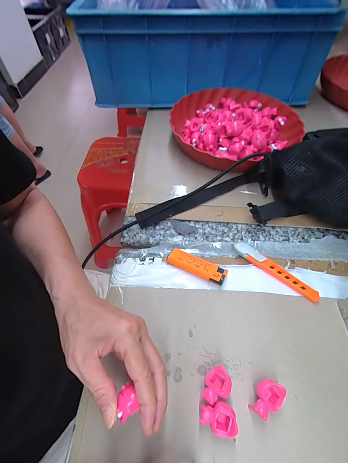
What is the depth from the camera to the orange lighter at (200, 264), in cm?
30.9
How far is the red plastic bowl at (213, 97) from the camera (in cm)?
45.8
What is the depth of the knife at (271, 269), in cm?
30.6
